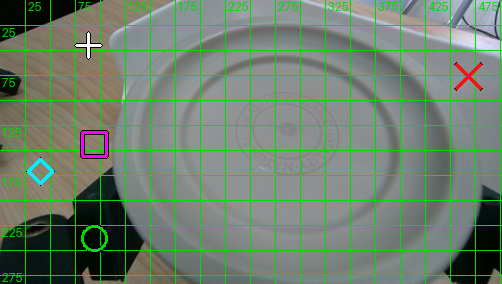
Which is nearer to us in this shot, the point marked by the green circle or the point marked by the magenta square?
The point marked by the green circle
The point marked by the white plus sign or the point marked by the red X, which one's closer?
The point marked by the red X
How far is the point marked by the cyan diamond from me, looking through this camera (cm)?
21.4 cm
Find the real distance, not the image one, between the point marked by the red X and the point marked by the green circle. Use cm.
21.4 cm
